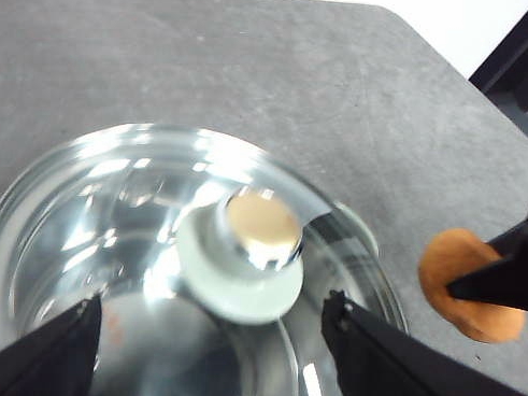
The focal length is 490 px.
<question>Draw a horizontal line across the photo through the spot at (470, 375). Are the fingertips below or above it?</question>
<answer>The fingertips appear above the spot at (470, 375) in the photo.</answer>
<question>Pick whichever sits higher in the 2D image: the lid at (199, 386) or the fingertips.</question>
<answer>In the 2D image, the fingertips appear higher than the lid at (199, 386).</answer>
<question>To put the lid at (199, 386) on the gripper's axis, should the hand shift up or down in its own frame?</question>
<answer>Go down.</answer>
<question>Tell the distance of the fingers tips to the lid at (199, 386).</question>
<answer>Around 24.2 cm to the lid at (199, 386).</answer>
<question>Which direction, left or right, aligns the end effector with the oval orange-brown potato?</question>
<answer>Going by the photo, right.</answer>
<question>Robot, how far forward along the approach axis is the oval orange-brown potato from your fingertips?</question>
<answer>That'd be 16.8 cm.</answer>
